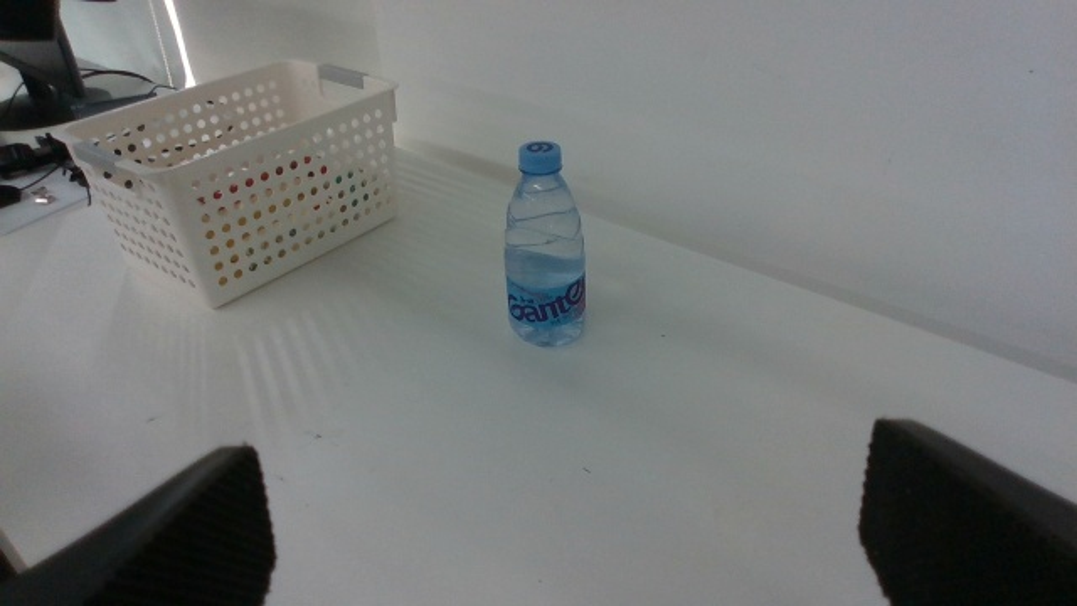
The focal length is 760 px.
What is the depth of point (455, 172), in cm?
92.9
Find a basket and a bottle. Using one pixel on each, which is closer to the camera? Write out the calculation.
Basket: at (238, 167), depth ≈ 66.1 cm
Bottle: at (544, 229), depth ≈ 58.0 cm
Compare the depths: 58.0 < 66.1
Closer to the camera: bottle
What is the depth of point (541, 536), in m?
0.472
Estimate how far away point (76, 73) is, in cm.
107.6
